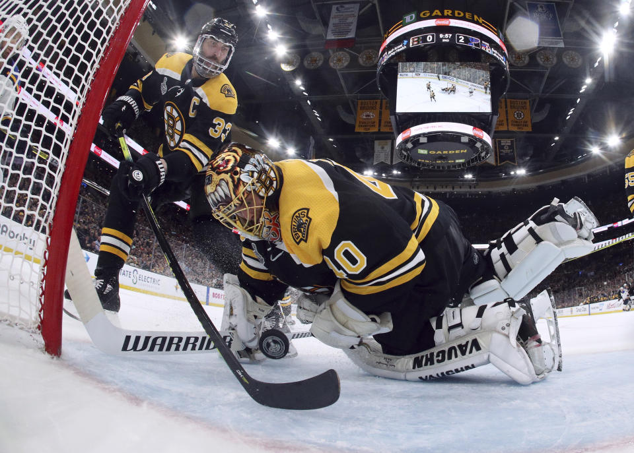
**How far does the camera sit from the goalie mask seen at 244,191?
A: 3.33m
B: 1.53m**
B: 1.53m

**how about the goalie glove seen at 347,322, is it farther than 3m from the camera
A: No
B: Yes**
A: No

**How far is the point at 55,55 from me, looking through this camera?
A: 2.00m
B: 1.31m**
B: 1.31m

